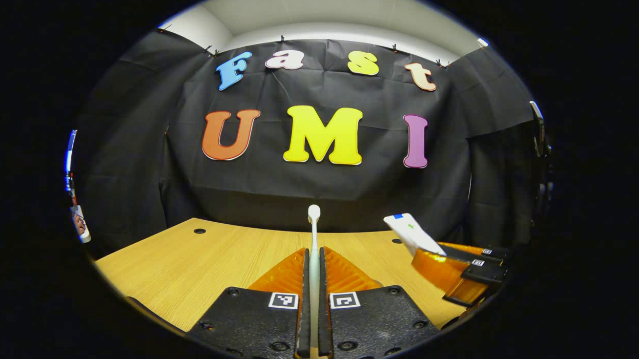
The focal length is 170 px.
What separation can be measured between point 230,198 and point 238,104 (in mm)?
510

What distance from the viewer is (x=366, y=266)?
395 mm

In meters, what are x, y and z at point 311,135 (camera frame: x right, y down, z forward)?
(-0.031, -0.210, 0.666)

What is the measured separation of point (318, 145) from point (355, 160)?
0.557ft

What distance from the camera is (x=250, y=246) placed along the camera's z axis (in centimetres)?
45.9

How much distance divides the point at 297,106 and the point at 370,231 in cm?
72.1

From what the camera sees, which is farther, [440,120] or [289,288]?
[440,120]

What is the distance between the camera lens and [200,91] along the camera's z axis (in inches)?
22.96

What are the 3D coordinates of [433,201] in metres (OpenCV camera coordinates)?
(0.577, 0.118, 0.679)

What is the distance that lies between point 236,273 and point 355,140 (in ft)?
2.248

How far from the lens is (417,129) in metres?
0.675

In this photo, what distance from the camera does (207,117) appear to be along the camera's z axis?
0.619 m

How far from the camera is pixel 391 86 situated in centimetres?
68.8

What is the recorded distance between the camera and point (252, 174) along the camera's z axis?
64.4 centimetres

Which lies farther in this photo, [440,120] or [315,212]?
[440,120]

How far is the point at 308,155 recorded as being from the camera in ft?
2.186

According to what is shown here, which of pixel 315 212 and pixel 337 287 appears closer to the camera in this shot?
pixel 337 287

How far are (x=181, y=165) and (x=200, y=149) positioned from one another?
136 mm

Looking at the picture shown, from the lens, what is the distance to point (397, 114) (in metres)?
0.685

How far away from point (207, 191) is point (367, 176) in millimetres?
715

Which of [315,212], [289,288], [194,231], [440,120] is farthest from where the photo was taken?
[440,120]

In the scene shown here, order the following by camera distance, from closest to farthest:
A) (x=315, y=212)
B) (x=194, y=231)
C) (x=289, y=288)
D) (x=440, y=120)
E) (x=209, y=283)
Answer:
(x=289, y=288) → (x=315, y=212) → (x=209, y=283) → (x=194, y=231) → (x=440, y=120)

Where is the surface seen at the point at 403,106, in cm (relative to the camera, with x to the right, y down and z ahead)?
(43.1, -42.7, 68.8)
